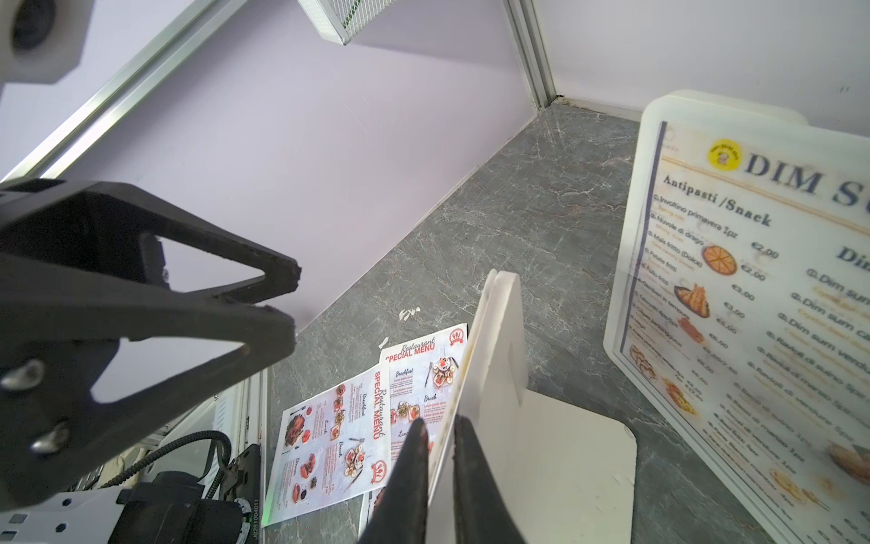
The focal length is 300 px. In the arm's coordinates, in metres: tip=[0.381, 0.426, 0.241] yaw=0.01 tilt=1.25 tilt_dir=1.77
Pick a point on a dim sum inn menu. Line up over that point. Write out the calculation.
Dim sum inn menu: at (738, 338)
Where the gripper would land: (582, 513)
Error right in the picture: about 0.115 m
Error up in the picture: about 0.052 m
Picture right, in the arm's axes = (cos(yaw), sin(yaw)) = (cos(0.01), sin(0.01)) = (1.000, 0.010)
Picture up, in the arm's axes = (-sin(yaw), cos(yaw)) = (-0.010, 1.000)
Move = error right * picture right + error up * picture up = 0.115 * (1.000, 0.010) + 0.052 * (-0.010, 1.000) = (0.114, 0.053) m
New position = tip + move = (0.381, 0.426) + (0.114, 0.053) = (0.495, 0.479) m
Length of the move = sqrt(0.114^2 + 0.053^2) = 0.126 m
Lined up before the move (within 0.02 m)? 0.126 >= 0.02, so no
